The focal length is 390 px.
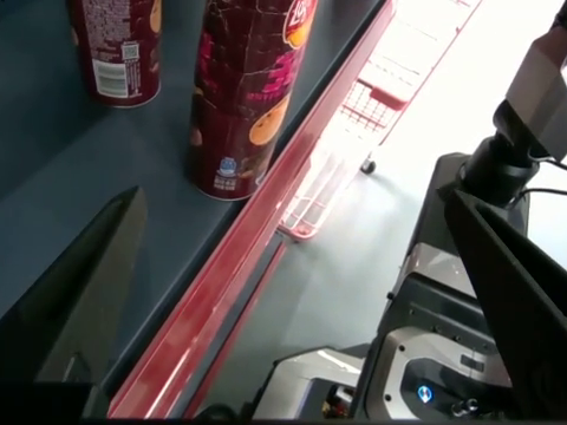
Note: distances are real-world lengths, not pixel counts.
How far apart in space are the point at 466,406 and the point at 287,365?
616 mm

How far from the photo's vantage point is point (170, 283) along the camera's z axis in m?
0.260

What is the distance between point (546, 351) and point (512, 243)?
3.1 cm

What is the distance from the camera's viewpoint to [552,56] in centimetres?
41.6

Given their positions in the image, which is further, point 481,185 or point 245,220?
point 481,185

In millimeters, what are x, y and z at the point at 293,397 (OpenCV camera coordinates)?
(23, 459, 949)

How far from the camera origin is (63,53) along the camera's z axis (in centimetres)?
35.2

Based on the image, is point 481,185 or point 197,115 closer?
point 197,115

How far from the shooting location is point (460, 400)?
0.444 m

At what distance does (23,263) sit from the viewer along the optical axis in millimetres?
245

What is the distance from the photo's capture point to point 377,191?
169.5 centimetres

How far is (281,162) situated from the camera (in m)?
0.353

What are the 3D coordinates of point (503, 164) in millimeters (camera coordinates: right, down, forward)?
(303, -65, 547)

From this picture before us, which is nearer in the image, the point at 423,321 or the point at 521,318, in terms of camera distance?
the point at 521,318

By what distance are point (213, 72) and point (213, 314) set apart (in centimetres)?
17.4

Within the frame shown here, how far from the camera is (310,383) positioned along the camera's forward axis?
982mm

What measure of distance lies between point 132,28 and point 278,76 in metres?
0.134
